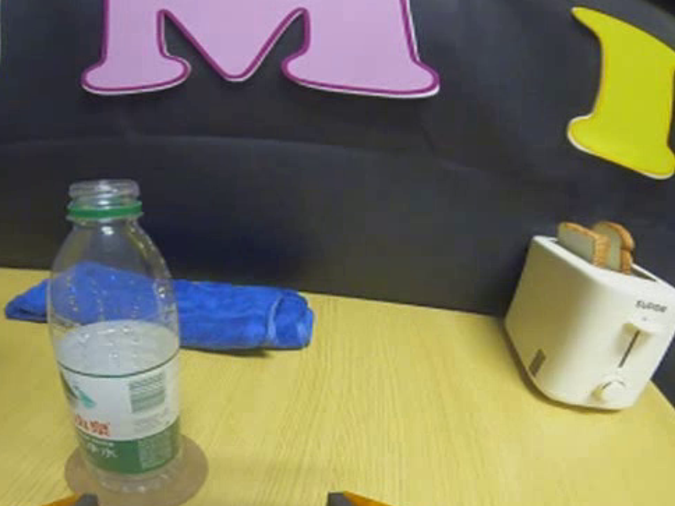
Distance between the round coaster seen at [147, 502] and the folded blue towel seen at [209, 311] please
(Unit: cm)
About 26cm.

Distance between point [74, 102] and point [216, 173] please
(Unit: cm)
About 21cm.

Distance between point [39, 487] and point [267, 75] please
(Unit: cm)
About 50cm.

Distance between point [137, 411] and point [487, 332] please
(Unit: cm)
About 49cm.

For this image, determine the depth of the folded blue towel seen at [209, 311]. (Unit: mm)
Close to 451mm.

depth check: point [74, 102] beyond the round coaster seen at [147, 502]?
yes

